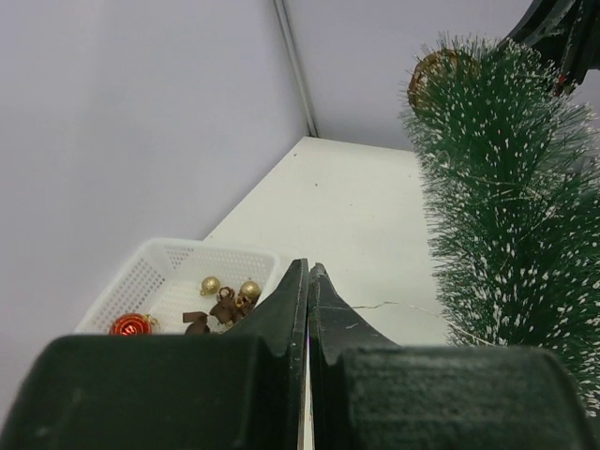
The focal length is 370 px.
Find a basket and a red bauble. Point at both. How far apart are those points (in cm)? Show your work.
Basket: pixel (157, 285), depth ≈ 82.2 cm
Red bauble: pixel (129, 323), depth ≈ 70.2 cm
Difference across the image ≈ 5.5 cm
Depth difference = 82.2 - 70.2 = 12.0 cm
Straight-line distance = √(difference across the image² + depth difference²) = √(5.5² + 12.0²) = 13.2 cm
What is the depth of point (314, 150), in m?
1.098
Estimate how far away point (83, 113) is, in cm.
64.4
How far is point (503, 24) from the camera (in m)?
0.709
